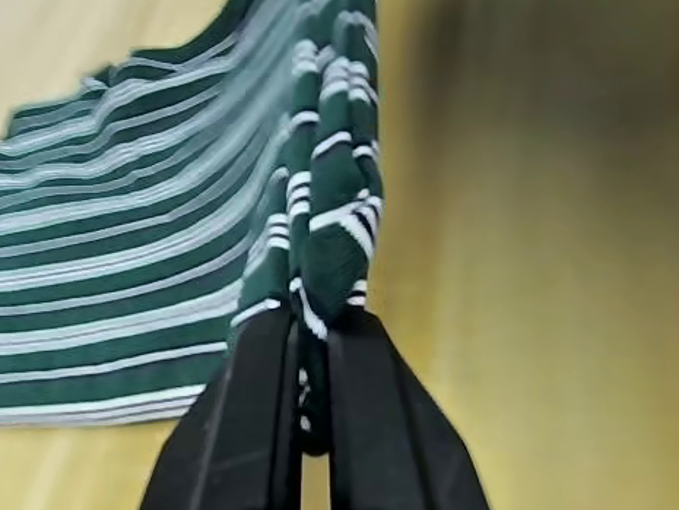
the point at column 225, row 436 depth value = 5.8 cm.
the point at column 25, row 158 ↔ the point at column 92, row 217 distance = 10.4 cm.
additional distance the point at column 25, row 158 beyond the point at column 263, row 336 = 20.2 cm.
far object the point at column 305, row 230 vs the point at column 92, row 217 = The point at column 92, row 217.
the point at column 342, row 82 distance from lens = 10.5 cm.
